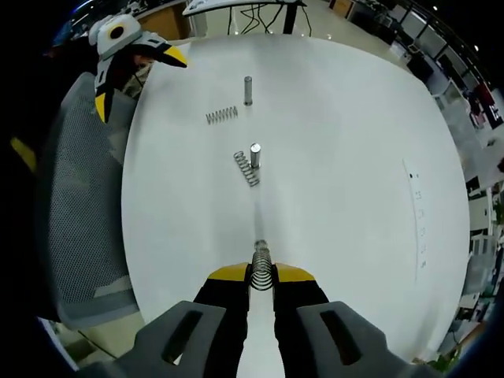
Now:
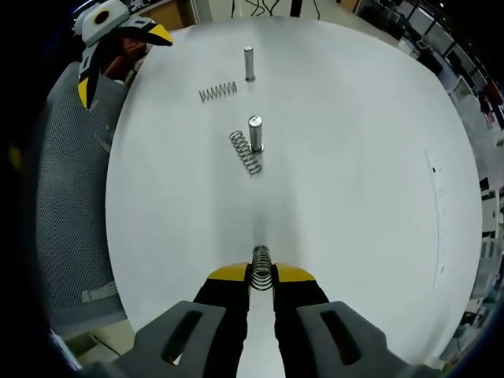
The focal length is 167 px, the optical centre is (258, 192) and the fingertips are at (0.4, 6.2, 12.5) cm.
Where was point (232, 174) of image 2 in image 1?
[233, 187]
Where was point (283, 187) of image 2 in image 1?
[276, 198]
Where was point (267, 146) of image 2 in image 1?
[262, 162]
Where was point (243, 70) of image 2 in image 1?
[243, 96]
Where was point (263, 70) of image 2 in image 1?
[259, 93]
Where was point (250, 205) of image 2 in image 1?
[248, 214]
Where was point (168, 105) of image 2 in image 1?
[177, 124]
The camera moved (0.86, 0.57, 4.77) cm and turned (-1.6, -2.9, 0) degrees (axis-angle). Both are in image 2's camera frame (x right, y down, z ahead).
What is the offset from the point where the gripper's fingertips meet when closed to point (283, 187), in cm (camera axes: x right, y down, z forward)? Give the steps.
Same point in image 1: (276, 198)
Lens distortion: small
With the camera's turn undone = (276, 198) rotated by (1.6, 2.9, 0) degrees = (285, 193)
Disparity in y = 193 − 187 = 6 px, too small to triangulate
Estimated depth ≈ 17.8 cm
Right of the camera = (x − centre x) × depth / focal length = (283 − 258) × 17.8 / 167 = 2.7 cm
Down from the camera = (y − centre y) × depth / focal length = (187 − 192) × 17.8 / 167 = -0.5 cm
Offset = (right, down, depth) − fingertips = (2.7, -0.5, 17.8) − (0.4, 6.2, 12.5) = (2.3, -6.7, 5.3) cm
Is that point where the fingertips would close? no
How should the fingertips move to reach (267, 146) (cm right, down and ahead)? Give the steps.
Same point in image 1: (262, 162)
Lens distortion: too large to triangulate
Estimated depth ≈ 18.6 cm
Right of the camera ≈ 1.0 cm
Down from the camera ≈ -5.3 cm
Offset = (right, down, depth) − fingertips = (1.0, -5.3, 18.6) − (0.4, 6.2, 12.5) = (0.6, -11.5, 6.1) cm
Is that point where the fingertips would close? no
